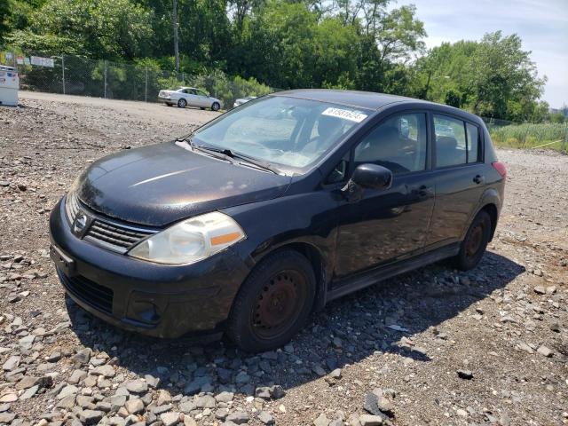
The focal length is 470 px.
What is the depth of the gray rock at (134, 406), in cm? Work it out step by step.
Edges: (124, 406), (144, 406)
Physical size ≈ 10.8 cm
Size in the image = 144 - 124 = 20 px
Distance from the camera = focal length · physical size / size in the image = 470 · 10.8 / 20 = 253.8 cm
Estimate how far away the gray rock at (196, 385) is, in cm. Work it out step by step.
Edges: (184, 390), (211, 378)
Physical size ≈ 18.0 cm
Size in the image = √((211 - 184)² + (390 - 378)²) = 30 px
Distance from the camera = focal length · physical size / size in the image = 470 · 18.0 / 30 = 282.0 cm
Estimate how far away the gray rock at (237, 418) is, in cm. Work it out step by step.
Edges: (226, 418), (249, 418)
Physical size ≈ 12.9 cm
Size in the image = 249 - 226 = 23 px
Distance from the camera = focal length · physical size / size in the image = 470 · 12.9 / 23 = 263.6 cm
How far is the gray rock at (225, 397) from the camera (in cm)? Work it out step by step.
Edges: (214, 396), (233, 398)
Physical size ≈ 11.0 cm
Size in the image = √((233 - 214)² + (398 - 396)²) = 19 px
Distance from the camera = focal length · physical size / size in the image = 470 · 11.0 / 19 = 272.1 cm
